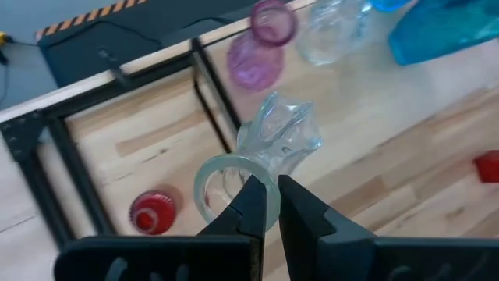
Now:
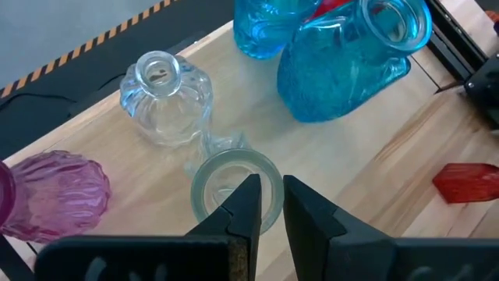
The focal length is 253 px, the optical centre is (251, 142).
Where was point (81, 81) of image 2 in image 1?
[155, 21]
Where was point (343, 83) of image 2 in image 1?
[460, 28]
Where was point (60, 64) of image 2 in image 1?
[140, 1]
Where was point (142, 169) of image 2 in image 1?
[287, 67]
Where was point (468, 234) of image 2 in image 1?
[491, 212]
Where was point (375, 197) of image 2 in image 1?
[420, 159]
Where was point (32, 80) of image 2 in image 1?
[114, 10]
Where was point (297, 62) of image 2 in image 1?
[427, 10]
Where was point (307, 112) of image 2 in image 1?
[416, 52]
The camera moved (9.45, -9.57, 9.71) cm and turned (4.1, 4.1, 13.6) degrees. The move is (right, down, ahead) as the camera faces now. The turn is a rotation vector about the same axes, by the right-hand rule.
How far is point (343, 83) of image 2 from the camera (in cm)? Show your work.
In image 1: (460, 28)
Lens distortion: small
With the camera's turn undone = (460, 28) rotated by (-4.1, -4.1, -13.6) degrees = (398, 14)
Disparity in y = 14 - 83 = -69 px
Pixels from centre = 14 - 142 = -128 px
Depth = (focal length * move down - pixels from centre * move ahead) / disparity = (253 * (-9.57) - (-128) * 9.71) / (-69) = (-2421.21 - (-1242.88)) / (-69) = -1178.33 / (-69) = 17.1 cm
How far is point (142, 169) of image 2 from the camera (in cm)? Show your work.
In image 1: (287, 67)
Lens distortion: small
With the camera's turn undone = (287, 67) rotated by (-4.1, -4.1, -13.6) degrees = (252, 82)
Disparity in x = 252 - 142 = 110 px
Pixels from centre = 252 - 251 = 1 px
Depth = (focal length * move right - pixels from centre * move ahead) / disparity = (253 * 9.45 - 1 * 9.71) / 110 = (2390.85 - 9.71) / 110 = 2381.14 / 110 = 21.6 cm
